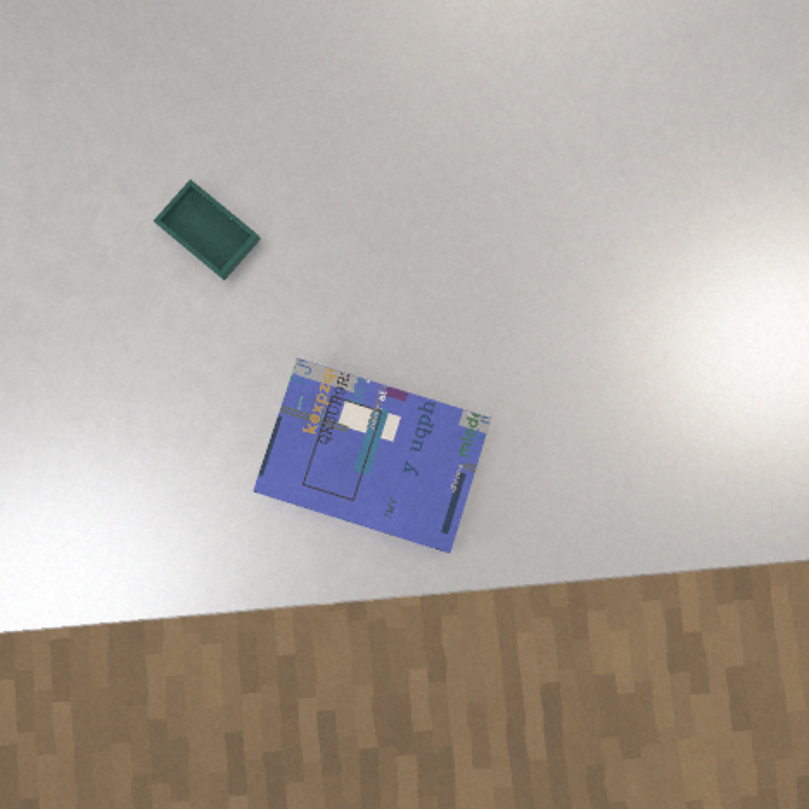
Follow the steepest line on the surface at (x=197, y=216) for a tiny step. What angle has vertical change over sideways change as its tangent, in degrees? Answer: Approx. 0 deg.
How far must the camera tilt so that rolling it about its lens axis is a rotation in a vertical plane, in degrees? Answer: Approx. 84 deg.
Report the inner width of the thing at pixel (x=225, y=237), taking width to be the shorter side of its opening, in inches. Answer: Approx. 1.7 in.
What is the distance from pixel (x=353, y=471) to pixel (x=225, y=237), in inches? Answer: Approx. 9.8 in.
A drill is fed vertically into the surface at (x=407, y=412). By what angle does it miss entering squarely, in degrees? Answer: Approx. 0 deg.
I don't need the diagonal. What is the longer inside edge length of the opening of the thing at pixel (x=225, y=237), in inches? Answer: Approx. 2.9 in.
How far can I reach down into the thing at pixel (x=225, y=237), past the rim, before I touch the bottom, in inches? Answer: Approx. 0.3 in.
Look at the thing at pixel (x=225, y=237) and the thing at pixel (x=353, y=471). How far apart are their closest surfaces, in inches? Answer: Approx. 4.2 in.
